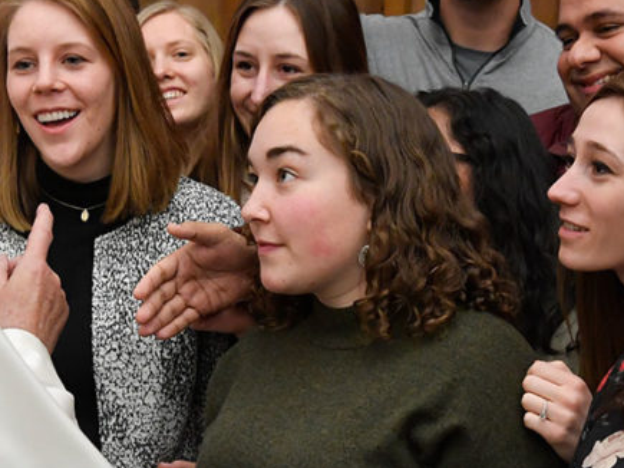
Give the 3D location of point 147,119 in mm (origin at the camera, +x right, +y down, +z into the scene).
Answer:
(-297, -205, 2645)

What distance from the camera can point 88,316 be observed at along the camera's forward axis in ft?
8.24

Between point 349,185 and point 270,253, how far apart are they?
0.15 meters

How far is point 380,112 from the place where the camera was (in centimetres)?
222

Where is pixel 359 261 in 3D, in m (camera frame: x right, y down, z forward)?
(0.07, 0.04, 2.16)

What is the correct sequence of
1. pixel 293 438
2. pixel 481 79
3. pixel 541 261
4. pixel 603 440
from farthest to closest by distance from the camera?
pixel 481 79 > pixel 541 261 > pixel 293 438 > pixel 603 440

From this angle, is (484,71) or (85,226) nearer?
(85,226)

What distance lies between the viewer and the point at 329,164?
7.12 ft

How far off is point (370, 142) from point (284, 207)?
0.16 metres

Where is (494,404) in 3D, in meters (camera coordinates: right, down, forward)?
(0.25, 0.23, 2.02)

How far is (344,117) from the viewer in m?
2.20

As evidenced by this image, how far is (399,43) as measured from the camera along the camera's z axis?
345cm

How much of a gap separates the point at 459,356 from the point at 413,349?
69 mm

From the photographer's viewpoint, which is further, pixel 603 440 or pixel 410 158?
pixel 410 158

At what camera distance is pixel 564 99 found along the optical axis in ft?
11.3

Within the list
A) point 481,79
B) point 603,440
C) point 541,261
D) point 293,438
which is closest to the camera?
point 603,440

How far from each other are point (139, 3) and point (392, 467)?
2.70 metres

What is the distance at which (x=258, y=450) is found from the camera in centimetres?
207

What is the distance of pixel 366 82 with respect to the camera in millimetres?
2265

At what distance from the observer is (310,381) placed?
2125mm

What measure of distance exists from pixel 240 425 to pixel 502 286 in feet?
1.43

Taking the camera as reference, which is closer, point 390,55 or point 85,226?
point 85,226

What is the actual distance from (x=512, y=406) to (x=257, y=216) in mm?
462
